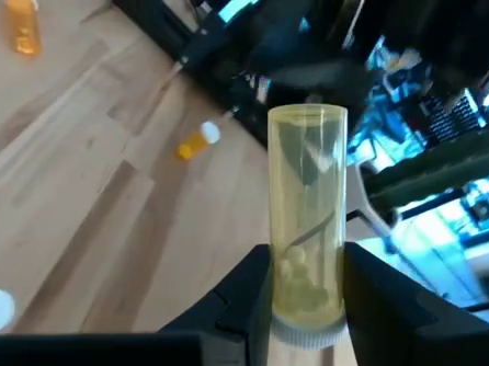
The real width of the yellow bottle at pixel (307, 208) is roughly two centimetres.
The longest measurement of the yellow bottle at pixel (307, 208) is around seven centimetres.
The range from the camera to the yellow bottle at pixel (307, 208) is ten centimetres.
